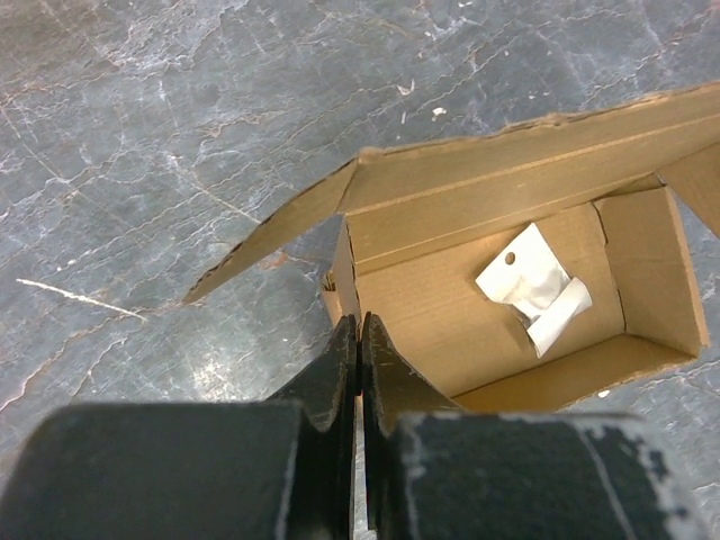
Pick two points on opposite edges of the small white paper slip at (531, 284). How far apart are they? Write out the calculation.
Real span ~ 5.7 cm
Endpoints: (503, 251), (566, 325)
Apparent span = sqrt((566 - 503)**2 + (325 - 251)**2) = 97 px
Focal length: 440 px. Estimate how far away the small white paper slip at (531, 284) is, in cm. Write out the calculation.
Depth = focal length * real span / apparent span = 440 * 5.7 / 97 = 25.9 cm
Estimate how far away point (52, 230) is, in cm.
23.6
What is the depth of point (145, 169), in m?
0.246
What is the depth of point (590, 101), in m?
0.291
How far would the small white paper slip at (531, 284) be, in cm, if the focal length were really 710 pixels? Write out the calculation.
Depth = focal length * real span / apparent span = 710 * 5.7 / 97 = 41.7 cm
